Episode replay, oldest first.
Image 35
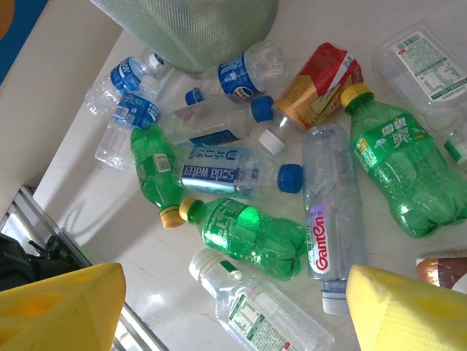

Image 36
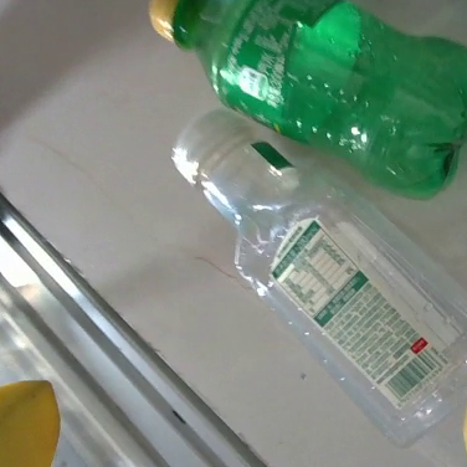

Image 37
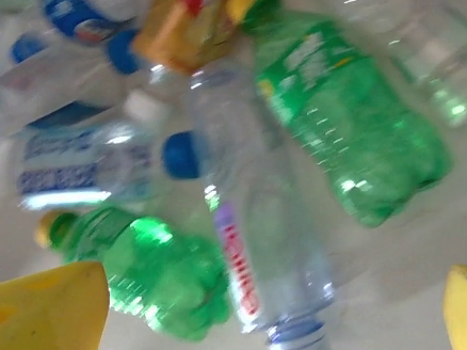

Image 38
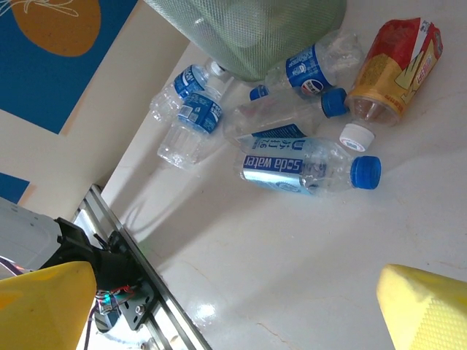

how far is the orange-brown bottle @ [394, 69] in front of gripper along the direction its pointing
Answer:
0.219 metres
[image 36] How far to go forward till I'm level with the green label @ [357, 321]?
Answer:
0.077 metres
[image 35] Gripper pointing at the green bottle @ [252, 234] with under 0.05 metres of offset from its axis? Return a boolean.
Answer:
false
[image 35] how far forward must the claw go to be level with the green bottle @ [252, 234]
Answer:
0.166 metres
